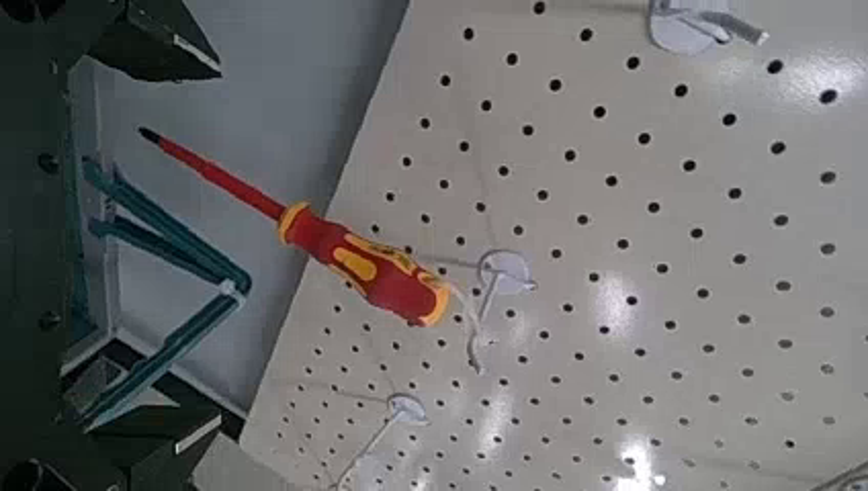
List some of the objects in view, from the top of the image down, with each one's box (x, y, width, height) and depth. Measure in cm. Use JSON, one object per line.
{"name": "white pegboard", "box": [244, 0, 624, 491], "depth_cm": 26.0}
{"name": "red yellow screwdriver", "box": [139, 127, 311, 200], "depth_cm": 22.9}
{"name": "white pegboard hook", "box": [452, 250, 84, 124], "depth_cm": 30.5}
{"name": "white pegboard hook", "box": [332, 393, 98, 98], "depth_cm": 39.4}

